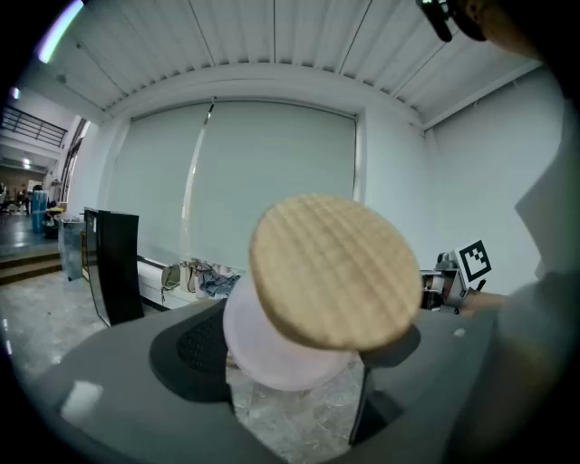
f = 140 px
Along the camera's viewing axis, pixel (269, 171) is 1.29m out.
The distance from the camera to pixel (331, 107) is 1.27m.
From pixel (276, 115) to pixel (331, 107) it is 0.66m.
The camera sees pixel (364, 178) at a depth of 1.16m.
The distance from the camera to pixel (276, 115) is 1.27m.
The segment joining pixel (364, 178) and pixel (244, 172) has a length of 1.18m.
Measured in 3D, the distance from pixel (330, 192) to pixel (269, 171) is 0.64m.
From where the picture was taken, pixel (244, 172) is about 1.28m away.
